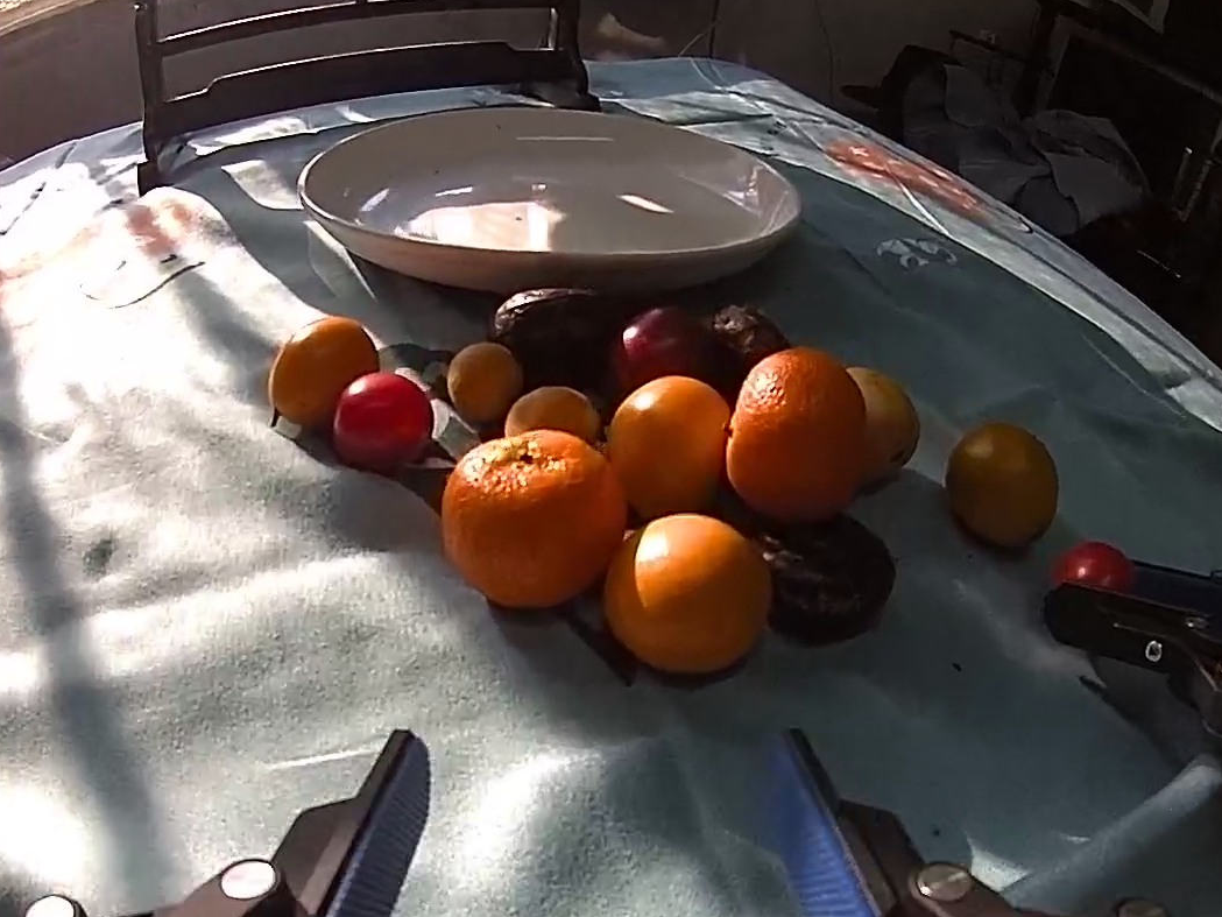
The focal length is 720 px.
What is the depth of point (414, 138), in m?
0.38
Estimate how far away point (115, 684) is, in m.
0.15
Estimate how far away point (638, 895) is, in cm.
13.7
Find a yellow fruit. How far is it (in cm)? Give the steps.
Location: (480, 379)
Edge pixels: (484, 341), (484, 423)
Size in pixels = 423 - 341 = 82 px
Physical size ≈ 2.8 cm
Depth = focal length · physical size / size in pixels = 720 · 2.8 / 82 = 24.6 cm
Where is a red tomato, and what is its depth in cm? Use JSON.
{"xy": [1095, 563], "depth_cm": 17.3}
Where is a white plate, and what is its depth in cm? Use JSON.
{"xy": [500, 200], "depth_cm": 35.2}
